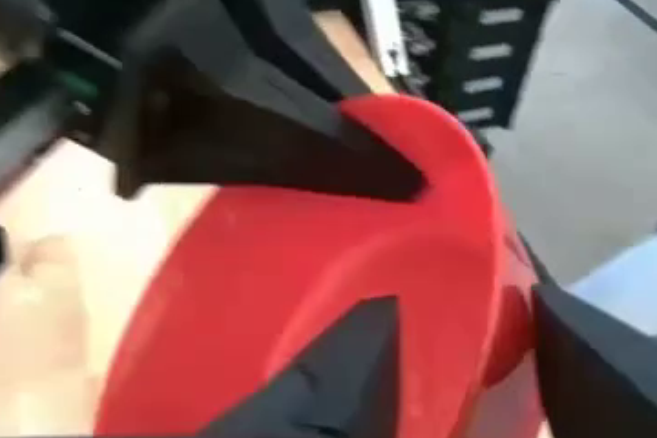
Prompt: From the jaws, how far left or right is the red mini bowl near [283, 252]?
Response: From here, 4.6 centimeters left.

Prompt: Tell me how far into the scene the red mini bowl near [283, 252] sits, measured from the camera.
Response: It's roughly 17.7 centimeters from the lens.

